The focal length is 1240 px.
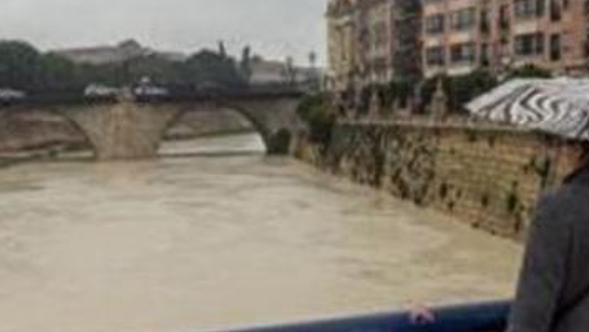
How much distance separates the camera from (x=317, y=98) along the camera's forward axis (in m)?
75.1

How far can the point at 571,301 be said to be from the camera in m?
3.00

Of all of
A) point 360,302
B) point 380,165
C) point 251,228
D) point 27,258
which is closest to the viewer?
point 360,302

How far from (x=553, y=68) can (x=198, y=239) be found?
23.9m

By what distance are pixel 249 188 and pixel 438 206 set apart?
1335cm

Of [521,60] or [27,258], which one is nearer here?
[27,258]

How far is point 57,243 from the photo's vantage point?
3420cm

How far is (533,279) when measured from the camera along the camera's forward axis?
296 centimetres

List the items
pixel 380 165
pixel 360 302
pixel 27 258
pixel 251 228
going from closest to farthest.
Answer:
pixel 360 302 < pixel 27 258 < pixel 251 228 < pixel 380 165

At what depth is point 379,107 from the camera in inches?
2349

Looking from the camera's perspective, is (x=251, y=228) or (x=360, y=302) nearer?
(x=360, y=302)

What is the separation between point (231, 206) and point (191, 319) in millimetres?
23039

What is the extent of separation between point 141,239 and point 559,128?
31.7 metres

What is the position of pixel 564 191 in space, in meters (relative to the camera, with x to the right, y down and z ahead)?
(0.65, 0.06, 3.01)

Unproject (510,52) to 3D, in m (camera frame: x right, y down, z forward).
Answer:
(10.31, -5.42, 60.24)

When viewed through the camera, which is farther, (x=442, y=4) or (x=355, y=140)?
(x=442, y=4)

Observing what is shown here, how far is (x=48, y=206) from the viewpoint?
46873 millimetres

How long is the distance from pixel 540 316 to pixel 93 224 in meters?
36.8

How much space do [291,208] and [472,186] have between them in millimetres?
7479

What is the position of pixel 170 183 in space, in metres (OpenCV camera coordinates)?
(-5.75, 0.81, 57.16)

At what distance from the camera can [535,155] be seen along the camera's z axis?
3362 cm

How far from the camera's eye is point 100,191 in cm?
5328

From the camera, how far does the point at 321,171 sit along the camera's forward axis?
63.6 metres
